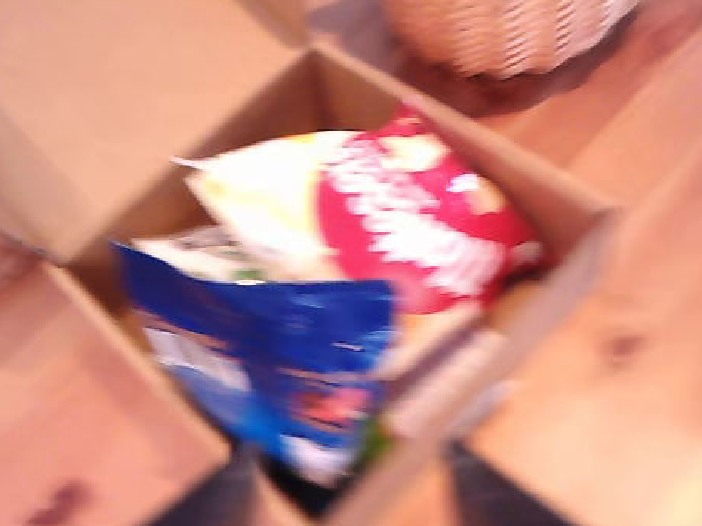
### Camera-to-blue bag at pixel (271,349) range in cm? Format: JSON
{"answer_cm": 25.6}

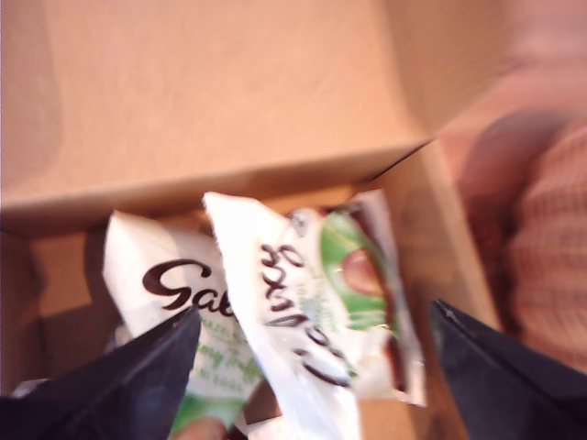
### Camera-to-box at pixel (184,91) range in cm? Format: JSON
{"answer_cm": 18.2}

